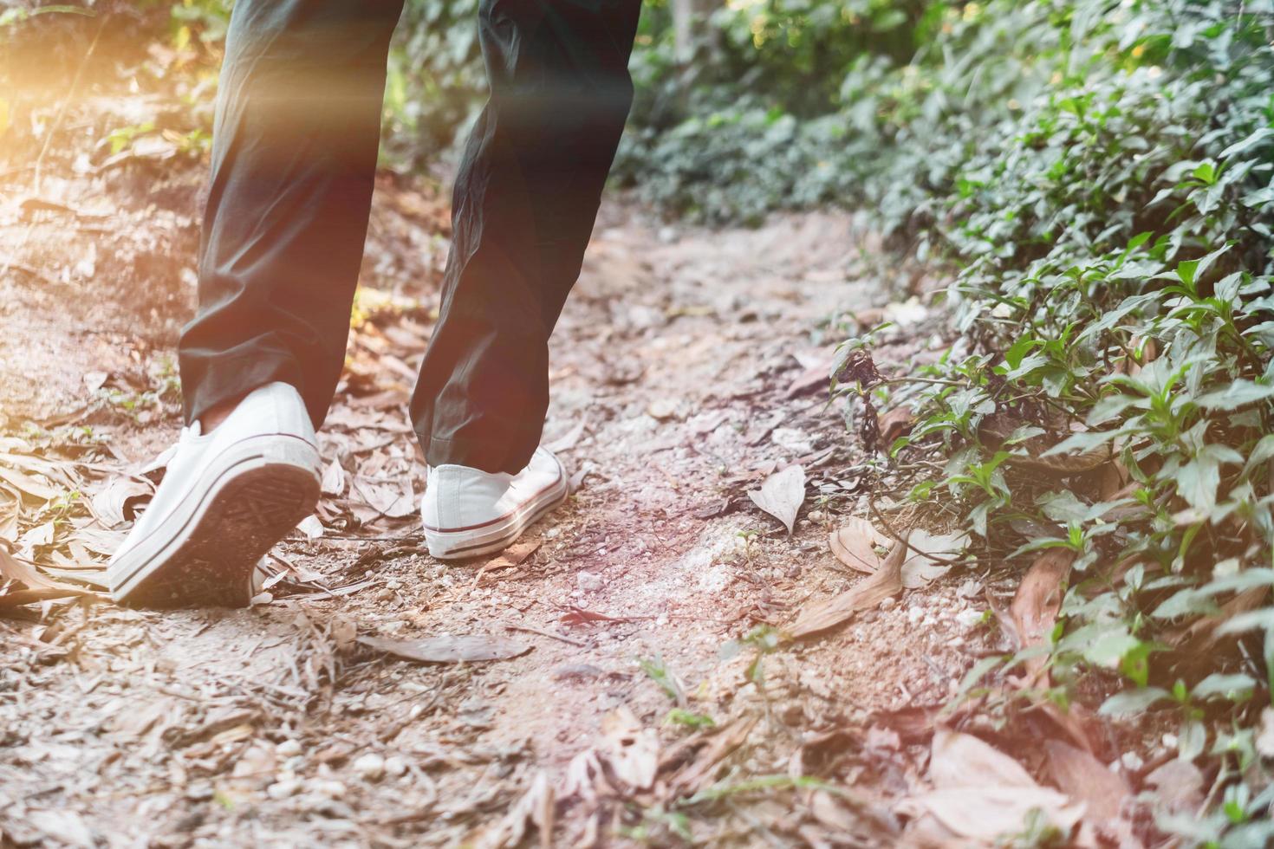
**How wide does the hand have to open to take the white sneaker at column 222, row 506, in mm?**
113

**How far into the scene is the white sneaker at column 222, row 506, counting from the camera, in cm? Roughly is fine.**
99

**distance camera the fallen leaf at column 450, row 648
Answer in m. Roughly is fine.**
1.03

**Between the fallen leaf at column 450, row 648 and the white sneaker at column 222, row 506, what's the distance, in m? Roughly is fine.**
0.23

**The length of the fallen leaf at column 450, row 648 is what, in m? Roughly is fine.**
0.15

